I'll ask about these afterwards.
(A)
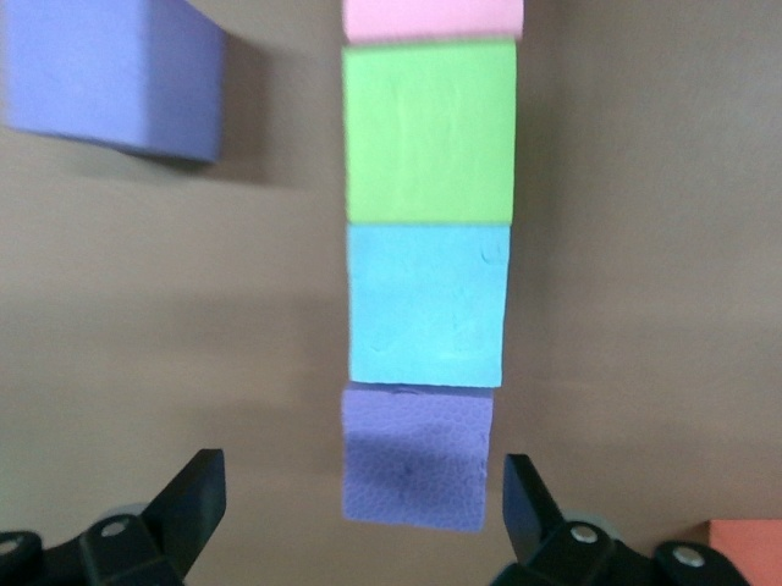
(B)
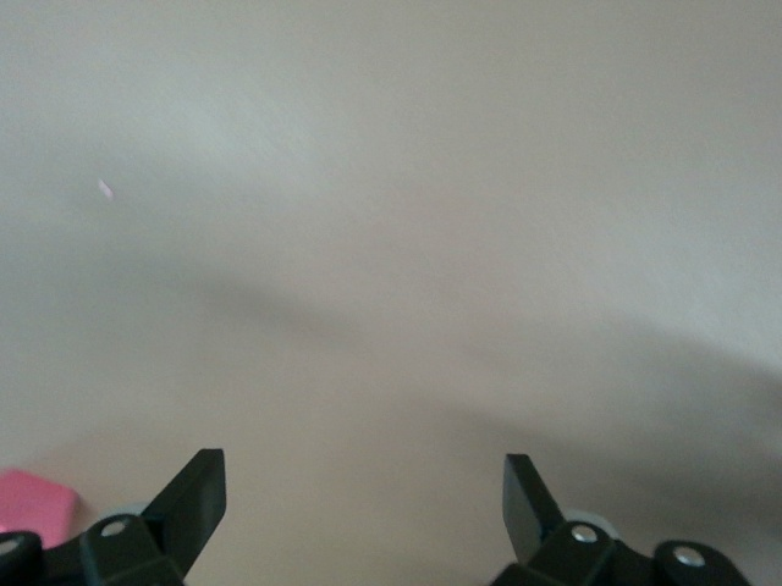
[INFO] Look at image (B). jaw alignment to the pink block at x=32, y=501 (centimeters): 27.9 to the left, 11.8 down
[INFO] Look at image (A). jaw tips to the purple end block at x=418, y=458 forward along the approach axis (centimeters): 1.9
